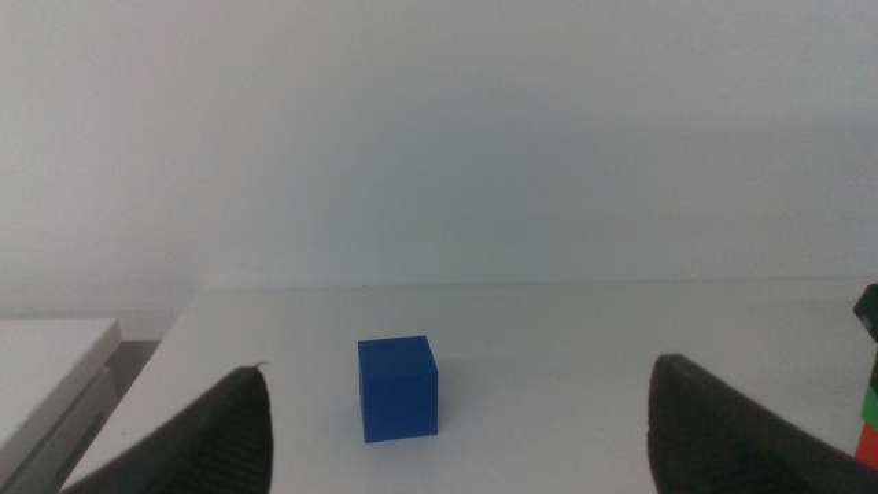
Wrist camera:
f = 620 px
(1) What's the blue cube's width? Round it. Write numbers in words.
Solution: two inches
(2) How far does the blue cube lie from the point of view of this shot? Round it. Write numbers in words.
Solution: sixteen inches
